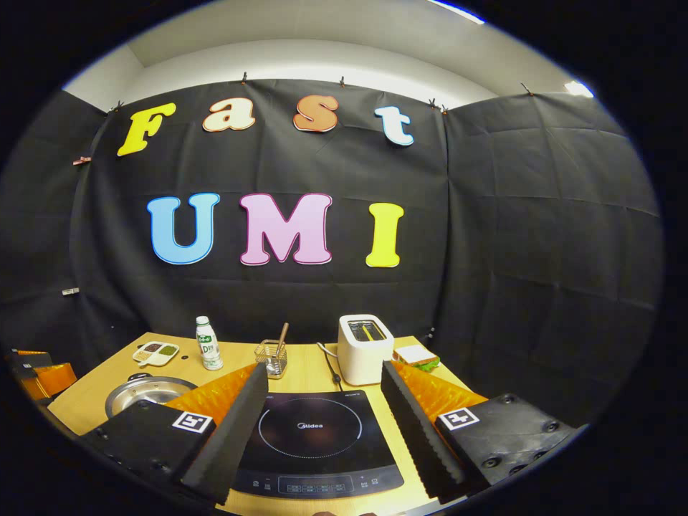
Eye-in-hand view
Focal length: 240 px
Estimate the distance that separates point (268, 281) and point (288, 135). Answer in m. Straight line: 0.768 m.
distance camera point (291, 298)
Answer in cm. It's 93.8 cm away.
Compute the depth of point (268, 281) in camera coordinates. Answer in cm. It's roughly 90.5 cm from the lens.
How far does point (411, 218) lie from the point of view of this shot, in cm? About 108.4 cm from the camera.
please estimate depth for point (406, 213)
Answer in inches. Maybe 42.4 in.
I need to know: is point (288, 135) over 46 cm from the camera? Yes.
